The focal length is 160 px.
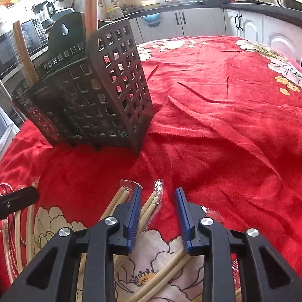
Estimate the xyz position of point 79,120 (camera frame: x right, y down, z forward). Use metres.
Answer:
(-0.074, -0.032, 0.147)

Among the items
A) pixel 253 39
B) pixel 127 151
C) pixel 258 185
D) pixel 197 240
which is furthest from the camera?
pixel 253 39

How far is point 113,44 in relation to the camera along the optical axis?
96 millimetres

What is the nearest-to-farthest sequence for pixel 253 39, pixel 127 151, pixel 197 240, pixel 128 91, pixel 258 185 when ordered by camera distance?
pixel 197 240 → pixel 258 185 → pixel 128 91 → pixel 127 151 → pixel 253 39

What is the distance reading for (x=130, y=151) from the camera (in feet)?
0.52

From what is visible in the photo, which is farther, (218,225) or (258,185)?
(258,185)

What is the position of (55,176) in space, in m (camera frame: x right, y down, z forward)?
(-0.121, 0.031, 0.167)

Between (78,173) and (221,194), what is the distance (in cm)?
14.7

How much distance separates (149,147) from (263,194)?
109mm

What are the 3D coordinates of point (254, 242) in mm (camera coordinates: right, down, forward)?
(51, 45, 53)

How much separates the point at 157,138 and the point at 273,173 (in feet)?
0.36

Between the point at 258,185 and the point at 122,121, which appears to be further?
the point at 122,121

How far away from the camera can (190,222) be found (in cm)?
7.8

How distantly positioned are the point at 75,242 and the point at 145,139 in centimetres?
11.4

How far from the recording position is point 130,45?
11.7 centimetres

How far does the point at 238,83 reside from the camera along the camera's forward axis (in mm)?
175

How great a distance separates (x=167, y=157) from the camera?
136 millimetres

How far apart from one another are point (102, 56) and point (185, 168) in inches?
4.26

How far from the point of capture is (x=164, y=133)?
0.15 metres

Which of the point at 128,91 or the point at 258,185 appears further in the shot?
the point at 128,91

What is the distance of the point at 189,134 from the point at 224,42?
13.93 inches

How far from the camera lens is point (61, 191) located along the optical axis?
150 mm

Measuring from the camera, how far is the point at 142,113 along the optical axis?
155 millimetres
